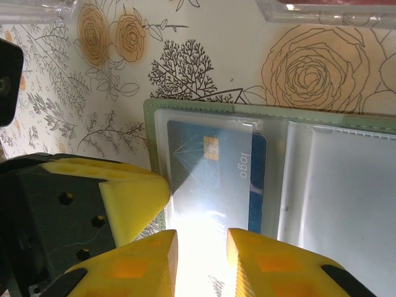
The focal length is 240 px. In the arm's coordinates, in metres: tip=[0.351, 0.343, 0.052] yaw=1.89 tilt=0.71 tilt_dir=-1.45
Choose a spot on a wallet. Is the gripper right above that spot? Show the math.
Wallet: at (186, 107)
Spot straight below the gripper: (240, 209)
Gap right in the image ≈ -0.036 m
Gap up in the image ≈ 0.044 m
Image right, in the arm's axes = (cos(yaw), sin(yaw)) = (cos(1.89), sin(1.89)) = (-0.314, 0.949)
Image up, in the arm's axes = (-sin(yaw), cos(yaw)) = (-0.949, -0.314)
Move = gap right × image right + gap up × image up = -0.036 × (-0.314, 0.949) + 0.044 × (-0.949, -0.314) = (-0.030, -0.048) m
Target = tip + move = (0.351, 0.343) + (-0.030, -0.048) = (0.321, 0.295) m
Length of the move = √((-0.030)² + (-0.048)²) = 0.057 m
Lined up (within 0.02 m)? 0.057 ≥ 0.02, so no
